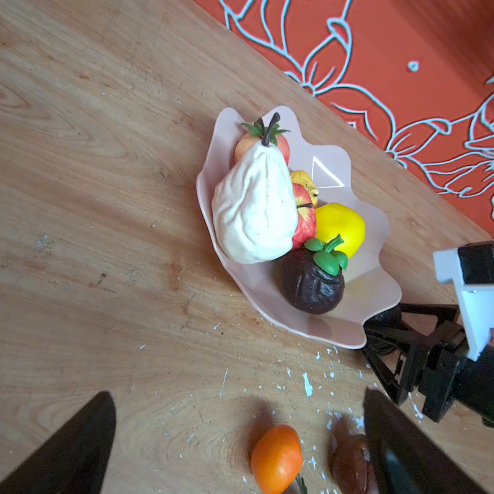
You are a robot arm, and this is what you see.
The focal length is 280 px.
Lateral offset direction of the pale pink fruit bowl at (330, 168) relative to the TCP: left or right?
right
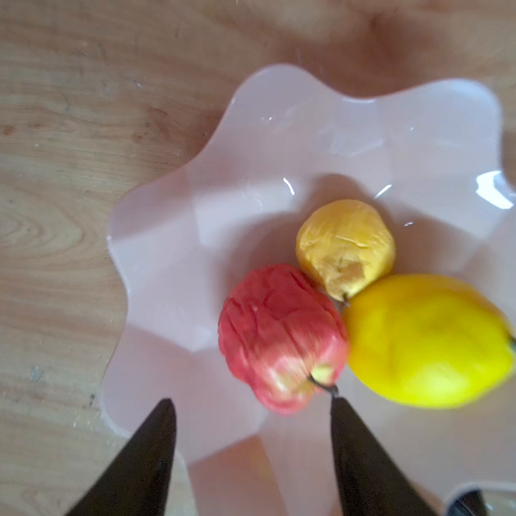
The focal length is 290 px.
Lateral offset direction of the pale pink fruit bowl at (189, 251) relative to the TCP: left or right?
left
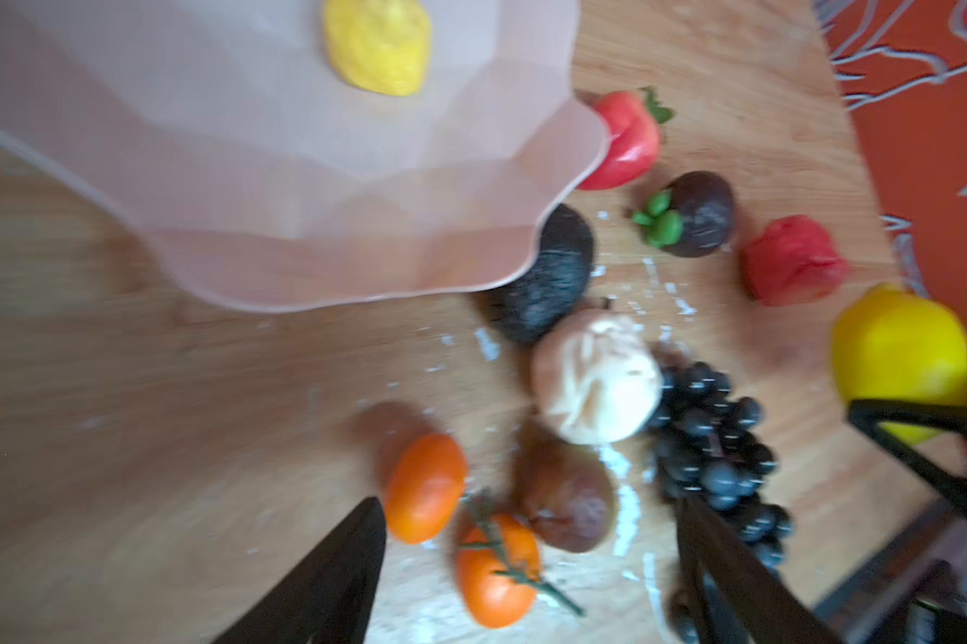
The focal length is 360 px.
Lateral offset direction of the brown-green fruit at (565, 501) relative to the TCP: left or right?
right
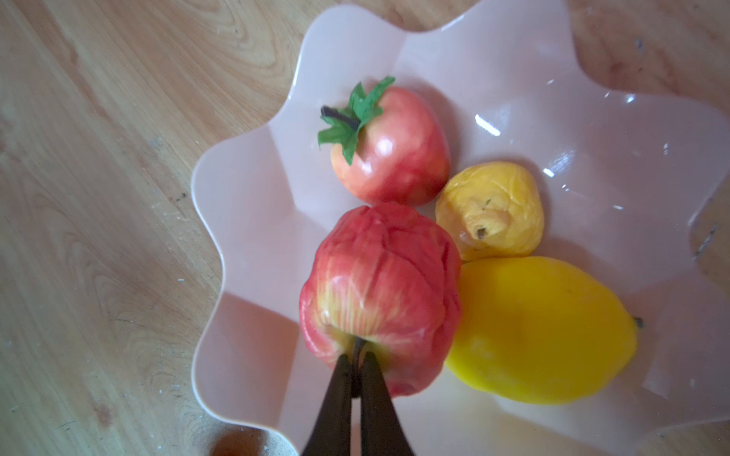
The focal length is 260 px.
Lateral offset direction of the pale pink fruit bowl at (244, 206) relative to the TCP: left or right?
left
